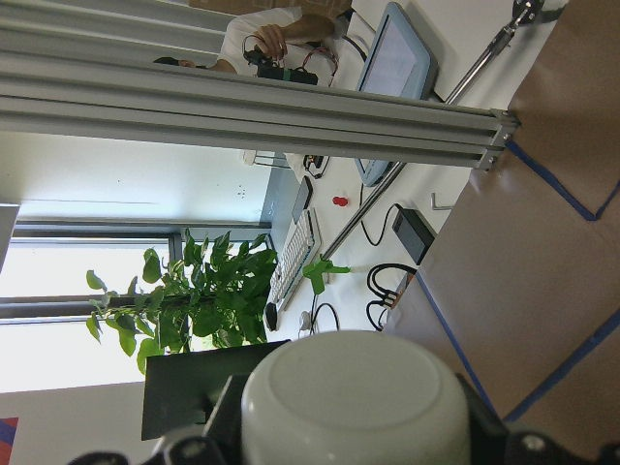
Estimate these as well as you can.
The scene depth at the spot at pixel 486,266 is 544 mm.
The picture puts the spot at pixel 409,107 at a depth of 448 mm.
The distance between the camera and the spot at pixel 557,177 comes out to 454 mm.
